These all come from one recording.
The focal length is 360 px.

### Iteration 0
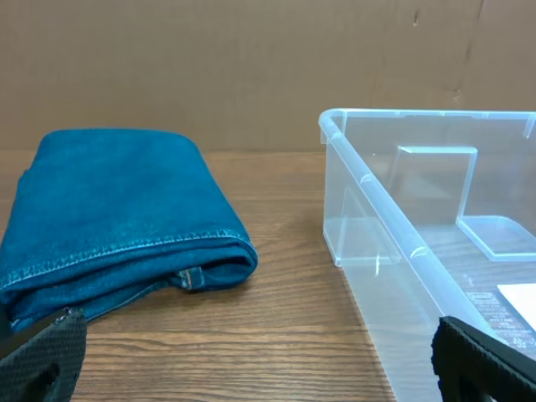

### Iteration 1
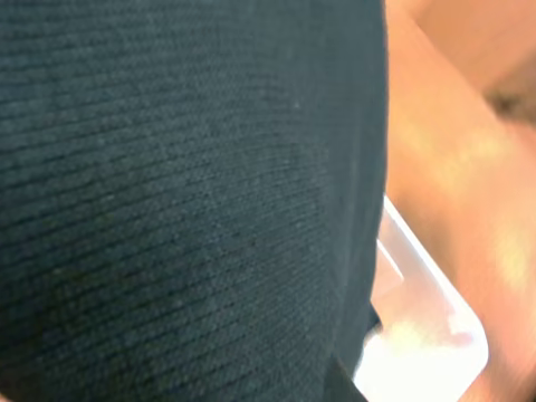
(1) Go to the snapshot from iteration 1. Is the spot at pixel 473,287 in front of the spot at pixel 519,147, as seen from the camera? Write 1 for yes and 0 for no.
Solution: 1
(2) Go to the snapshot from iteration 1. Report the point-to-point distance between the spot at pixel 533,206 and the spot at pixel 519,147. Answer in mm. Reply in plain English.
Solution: Roughly 181 millimetres.
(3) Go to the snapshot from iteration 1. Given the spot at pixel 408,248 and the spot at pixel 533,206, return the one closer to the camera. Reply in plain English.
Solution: Pretty sure it's the spot at pixel 408,248.
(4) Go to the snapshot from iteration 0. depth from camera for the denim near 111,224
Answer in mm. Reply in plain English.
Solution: 307 millimetres or so.
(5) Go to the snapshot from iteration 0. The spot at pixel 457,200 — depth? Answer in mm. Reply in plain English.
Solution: Roughly 429 millimetres from the viewpoint.
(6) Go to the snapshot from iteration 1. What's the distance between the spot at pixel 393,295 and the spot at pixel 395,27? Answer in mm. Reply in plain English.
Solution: Around 723 millimetres.
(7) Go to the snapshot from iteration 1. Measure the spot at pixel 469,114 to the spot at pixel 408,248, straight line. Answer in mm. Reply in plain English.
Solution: 612 millimetres or so.
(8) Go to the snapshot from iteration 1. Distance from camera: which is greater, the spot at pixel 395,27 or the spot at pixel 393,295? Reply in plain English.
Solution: The spot at pixel 395,27 is deeper.
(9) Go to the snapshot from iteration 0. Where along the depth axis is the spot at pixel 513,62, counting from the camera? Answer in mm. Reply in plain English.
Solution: About 598 millimetres.
